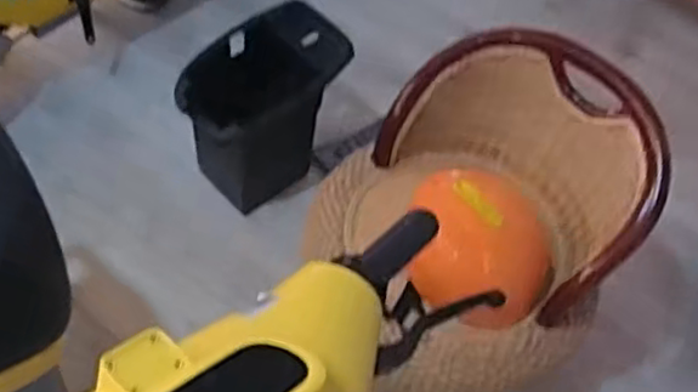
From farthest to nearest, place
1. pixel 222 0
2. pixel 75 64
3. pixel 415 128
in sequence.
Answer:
pixel 222 0 > pixel 75 64 > pixel 415 128

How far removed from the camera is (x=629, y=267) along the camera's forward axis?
63.61 inches

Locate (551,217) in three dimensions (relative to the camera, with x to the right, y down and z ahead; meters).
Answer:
(0.339, 0.040, 1.440)

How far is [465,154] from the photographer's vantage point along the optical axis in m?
1.422

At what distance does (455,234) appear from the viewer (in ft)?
4.207

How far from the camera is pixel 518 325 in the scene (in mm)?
1313

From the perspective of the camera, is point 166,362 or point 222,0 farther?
point 222,0

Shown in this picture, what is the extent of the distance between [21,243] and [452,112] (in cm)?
75.2

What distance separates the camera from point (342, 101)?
1987mm

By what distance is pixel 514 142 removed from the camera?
4.528 ft

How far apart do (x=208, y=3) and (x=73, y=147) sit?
54.6 cm

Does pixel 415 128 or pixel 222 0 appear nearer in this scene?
pixel 415 128

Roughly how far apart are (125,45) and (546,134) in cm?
104.8

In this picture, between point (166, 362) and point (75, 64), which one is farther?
point (75, 64)

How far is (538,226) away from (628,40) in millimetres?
1059

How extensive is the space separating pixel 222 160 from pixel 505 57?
668mm

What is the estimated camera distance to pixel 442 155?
1.439 metres

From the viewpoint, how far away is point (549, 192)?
1.448 metres

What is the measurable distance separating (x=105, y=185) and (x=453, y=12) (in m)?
1.032

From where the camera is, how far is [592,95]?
128.5cm

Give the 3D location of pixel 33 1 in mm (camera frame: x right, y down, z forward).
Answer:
(-656, -402, 1664)

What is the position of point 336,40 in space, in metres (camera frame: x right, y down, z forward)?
(-0.029, -0.296, 1.606)

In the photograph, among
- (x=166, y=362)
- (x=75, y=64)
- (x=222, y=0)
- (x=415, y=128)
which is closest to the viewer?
(x=166, y=362)
